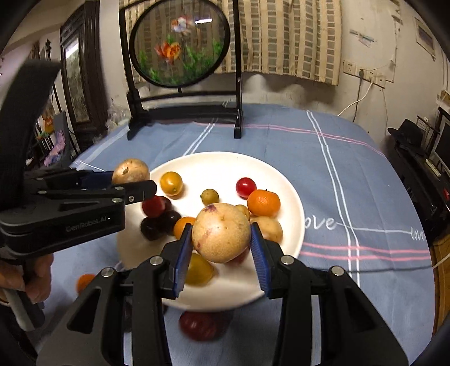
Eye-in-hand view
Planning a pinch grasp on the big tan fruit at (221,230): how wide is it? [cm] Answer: 3.8 cm
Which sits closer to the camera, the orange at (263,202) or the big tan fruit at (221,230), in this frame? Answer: the big tan fruit
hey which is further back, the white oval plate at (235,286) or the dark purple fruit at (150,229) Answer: the dark purple fruit
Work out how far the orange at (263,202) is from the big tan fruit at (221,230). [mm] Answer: 121 mm
